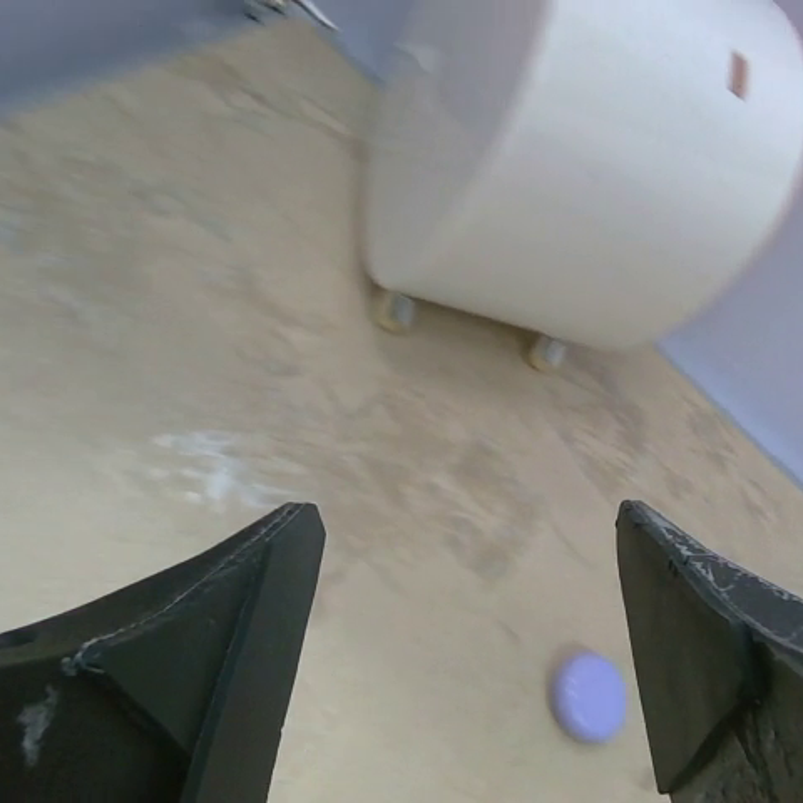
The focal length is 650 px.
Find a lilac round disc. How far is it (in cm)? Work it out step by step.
Location: (589, 690)
Edges: (589, 653), (589, 741)
Apparent size = 741 − 653 = 88 px
Real size ≈ 4.8 cm
Depth = focal length × real size / apparent size = 650 × 4.8 / 88 = 35.5 cm
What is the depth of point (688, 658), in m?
0.095
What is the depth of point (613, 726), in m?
0.379
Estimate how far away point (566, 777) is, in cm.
36.9
